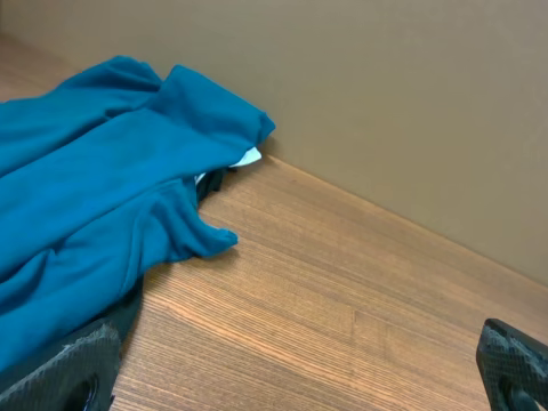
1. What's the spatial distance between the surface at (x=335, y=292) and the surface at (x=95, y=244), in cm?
~23.4 cm.
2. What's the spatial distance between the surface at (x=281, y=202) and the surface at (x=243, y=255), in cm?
~13.7 cm.
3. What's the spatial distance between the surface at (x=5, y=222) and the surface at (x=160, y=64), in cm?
~40.2 cm.
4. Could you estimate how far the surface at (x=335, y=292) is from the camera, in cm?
~39.2 cm.
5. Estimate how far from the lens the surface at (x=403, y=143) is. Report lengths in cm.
~56.5 cm.
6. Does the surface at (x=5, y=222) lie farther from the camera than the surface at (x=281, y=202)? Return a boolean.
False
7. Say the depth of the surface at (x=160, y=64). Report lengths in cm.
~59.2 cm.
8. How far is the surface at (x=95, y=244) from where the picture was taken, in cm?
~28.0 cm.
